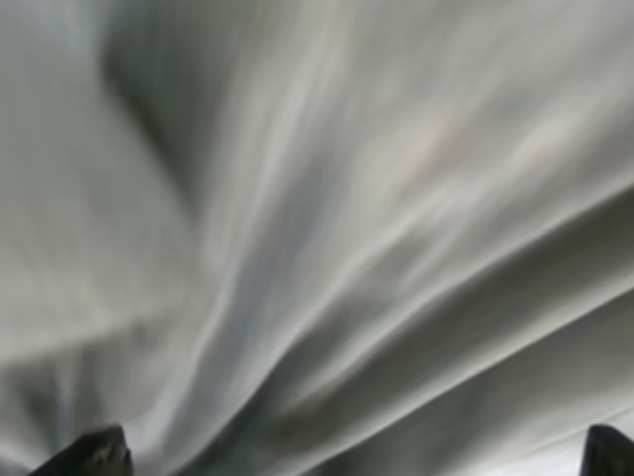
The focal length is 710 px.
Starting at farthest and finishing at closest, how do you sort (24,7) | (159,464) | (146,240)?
(159,464) → (146,240) → (24,7)

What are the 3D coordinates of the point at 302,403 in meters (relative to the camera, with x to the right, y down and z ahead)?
(-0.002, 0.029, 0.124)

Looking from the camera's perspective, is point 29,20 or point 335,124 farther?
point 335,124

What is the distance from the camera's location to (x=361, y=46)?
92mm

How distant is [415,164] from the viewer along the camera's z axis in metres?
0.106

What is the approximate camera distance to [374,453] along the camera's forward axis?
140 mm

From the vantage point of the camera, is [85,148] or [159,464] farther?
[159,464]

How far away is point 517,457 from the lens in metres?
0.164

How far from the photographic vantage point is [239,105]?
0.294ft

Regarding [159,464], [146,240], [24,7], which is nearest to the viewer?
[24,7]

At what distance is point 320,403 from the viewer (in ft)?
0.414

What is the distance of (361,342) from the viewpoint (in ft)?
0.400

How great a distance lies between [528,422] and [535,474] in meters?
0.023

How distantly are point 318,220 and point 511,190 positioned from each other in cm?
3.5

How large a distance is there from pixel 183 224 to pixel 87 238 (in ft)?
0.040

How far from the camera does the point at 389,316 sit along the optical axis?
0.121m

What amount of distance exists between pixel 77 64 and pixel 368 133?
0.040 m

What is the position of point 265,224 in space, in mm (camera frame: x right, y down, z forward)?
(-7, -2, 101)

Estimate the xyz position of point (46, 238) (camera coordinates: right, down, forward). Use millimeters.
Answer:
(-33, 0, 90)

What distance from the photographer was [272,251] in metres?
0.104

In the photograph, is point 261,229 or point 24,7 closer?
point 24,7

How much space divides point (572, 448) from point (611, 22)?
4.34 inches
